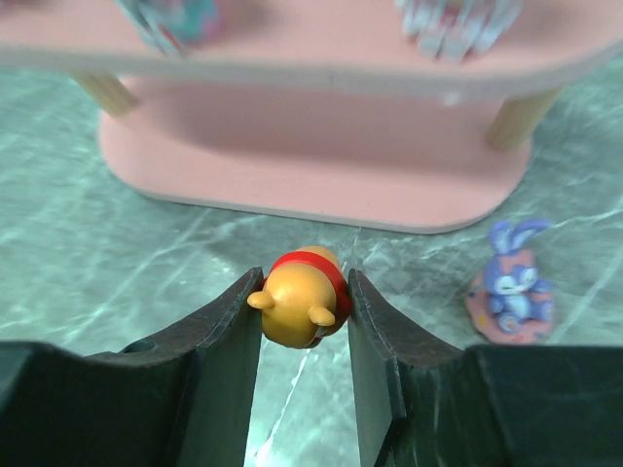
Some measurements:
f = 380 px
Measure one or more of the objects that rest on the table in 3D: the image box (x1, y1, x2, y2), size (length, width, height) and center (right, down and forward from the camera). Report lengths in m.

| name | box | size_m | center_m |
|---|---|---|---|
| purple rabbit figurine | [483, 220, 554, 334] | [0.064, 0.044, 0.076] | [0.143, 0.033, 0.266] |

